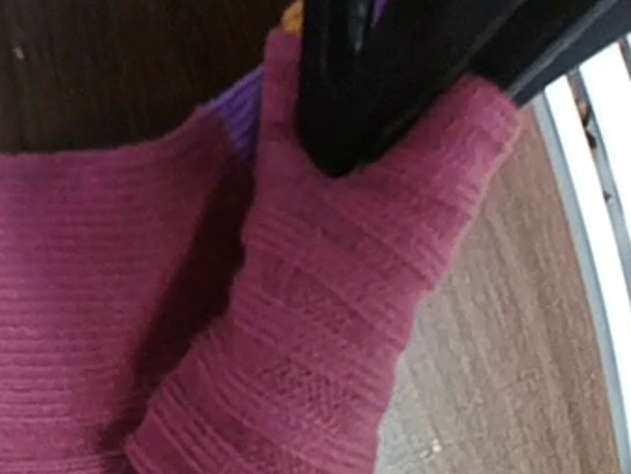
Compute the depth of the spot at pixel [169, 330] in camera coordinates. About 4.1 in from the camera.
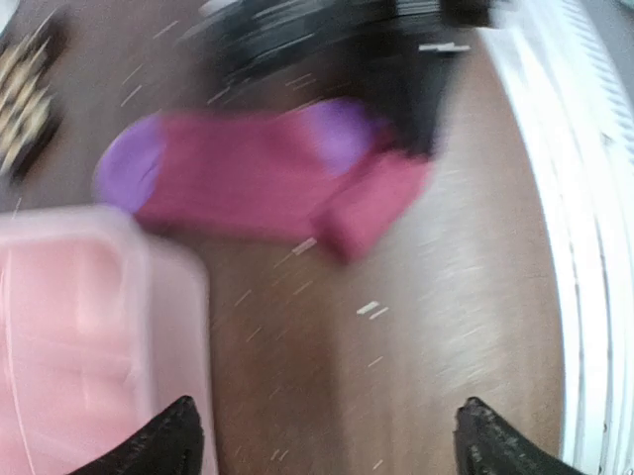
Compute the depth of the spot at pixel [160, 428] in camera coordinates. About 2.8 in from the camera.
